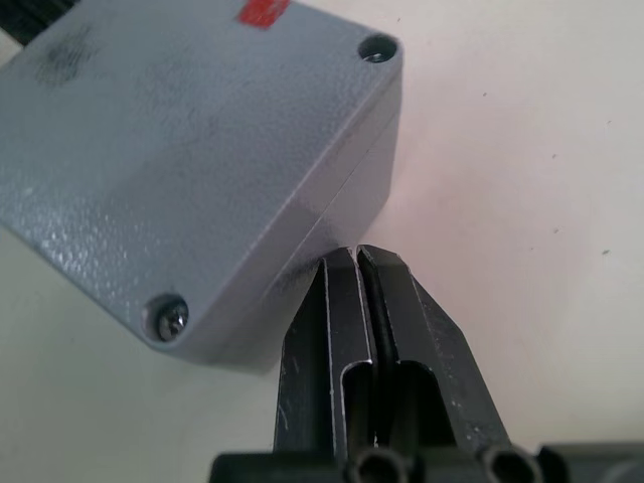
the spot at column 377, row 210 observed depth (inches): 4.3
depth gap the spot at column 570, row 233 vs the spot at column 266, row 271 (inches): 1.5
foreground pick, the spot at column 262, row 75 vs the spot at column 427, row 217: spot at column 262, row 75
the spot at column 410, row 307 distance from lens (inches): 2.7
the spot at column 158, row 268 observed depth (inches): 2.4
